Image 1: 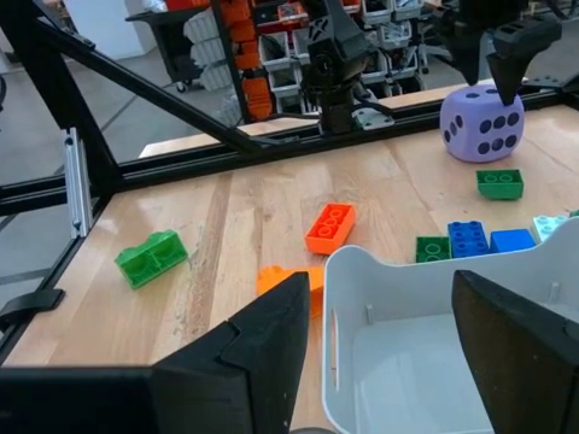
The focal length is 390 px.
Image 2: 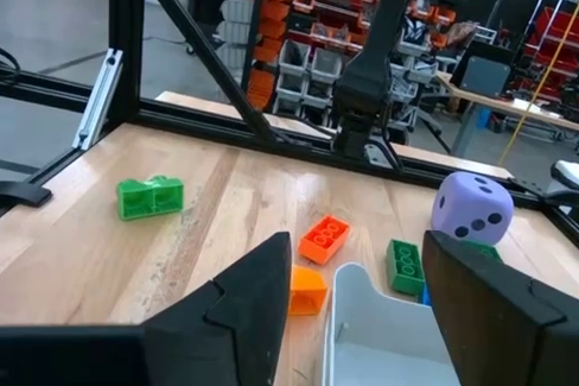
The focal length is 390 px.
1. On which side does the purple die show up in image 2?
right
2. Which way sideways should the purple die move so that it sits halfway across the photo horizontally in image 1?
left
